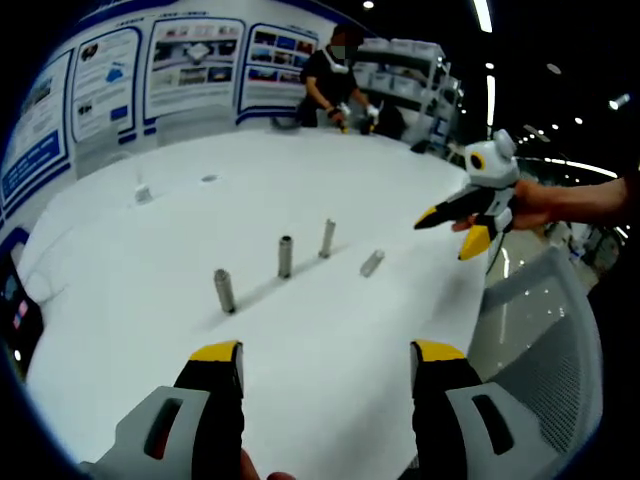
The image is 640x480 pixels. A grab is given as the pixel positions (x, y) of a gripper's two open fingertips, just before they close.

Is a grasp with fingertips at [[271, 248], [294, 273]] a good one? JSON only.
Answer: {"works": true}

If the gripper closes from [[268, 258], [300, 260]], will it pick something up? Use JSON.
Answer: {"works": true}

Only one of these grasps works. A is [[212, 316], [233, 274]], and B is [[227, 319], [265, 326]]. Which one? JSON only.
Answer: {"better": "A", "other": "misses"}

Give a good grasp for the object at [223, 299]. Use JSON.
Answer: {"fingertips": [[208, 299], [244, 289]]}

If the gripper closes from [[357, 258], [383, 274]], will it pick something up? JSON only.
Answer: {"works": true}

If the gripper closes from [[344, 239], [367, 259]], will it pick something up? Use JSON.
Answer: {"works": false, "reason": "finger_hits_object"}

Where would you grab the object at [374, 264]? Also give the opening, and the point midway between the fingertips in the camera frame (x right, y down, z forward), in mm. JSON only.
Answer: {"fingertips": [[359, 254], [387, 271]], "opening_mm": 48, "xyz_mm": [72, 26, 299]}

